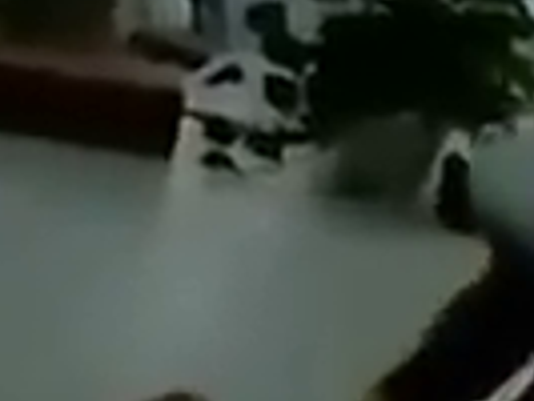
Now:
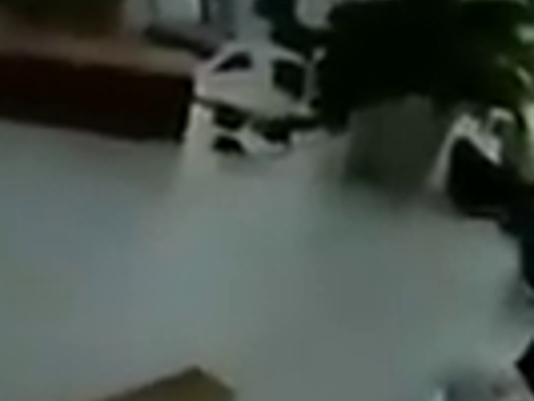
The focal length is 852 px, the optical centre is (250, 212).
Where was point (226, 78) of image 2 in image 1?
[217, 91]
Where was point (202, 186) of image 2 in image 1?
[191, 202]
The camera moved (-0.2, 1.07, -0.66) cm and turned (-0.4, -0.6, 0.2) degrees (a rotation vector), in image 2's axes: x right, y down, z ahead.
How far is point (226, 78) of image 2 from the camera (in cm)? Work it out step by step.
Same point in image 1: (217, 91)
Lens distortion: small
Without the rotation = (217, 91) rotated by (0.4, 0.6, -0.2) degrees = (225, 85)
Shift in y = 85 - 78 = 7 px, too small to triangulate
Depth ~ 116.5 cm
